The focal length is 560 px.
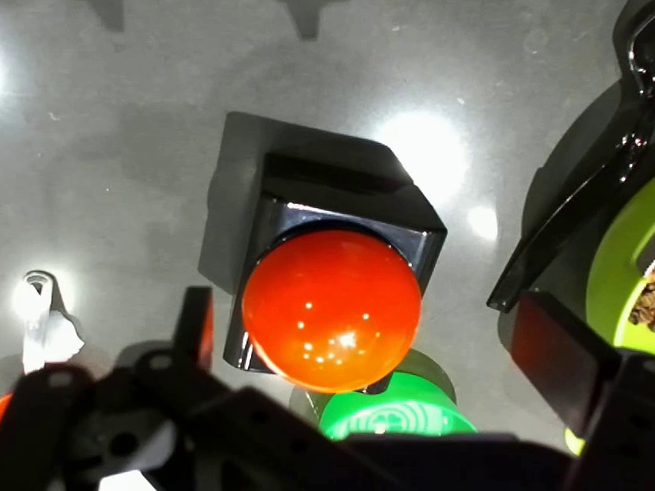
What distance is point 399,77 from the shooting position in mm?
327

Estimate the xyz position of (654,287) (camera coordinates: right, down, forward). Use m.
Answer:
(0.200, 0.026, 0.374)

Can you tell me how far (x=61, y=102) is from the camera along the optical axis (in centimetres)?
32.2

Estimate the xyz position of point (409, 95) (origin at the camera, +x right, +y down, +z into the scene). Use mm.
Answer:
(46, -86, 332)

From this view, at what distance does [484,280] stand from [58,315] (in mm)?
295

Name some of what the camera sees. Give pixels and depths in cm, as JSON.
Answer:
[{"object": "button", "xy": [332, 310], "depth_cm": 25.9}, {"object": "black box", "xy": [348, 187], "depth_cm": 32.4}]

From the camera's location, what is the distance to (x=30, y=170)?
340mm

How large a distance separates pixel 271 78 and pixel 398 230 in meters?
0.118

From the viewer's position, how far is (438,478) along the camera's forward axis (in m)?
0.089

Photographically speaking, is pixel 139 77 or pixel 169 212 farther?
pixel 169 212

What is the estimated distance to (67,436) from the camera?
0.088 m

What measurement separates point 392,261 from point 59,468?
0.204 m

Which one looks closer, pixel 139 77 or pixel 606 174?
pixel 139 77

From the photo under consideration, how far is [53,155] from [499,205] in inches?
10.96

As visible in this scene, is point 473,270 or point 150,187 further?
point 473,270

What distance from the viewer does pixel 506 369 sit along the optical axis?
419mm

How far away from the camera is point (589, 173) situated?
0.353 m

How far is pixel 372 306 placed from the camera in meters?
0.263
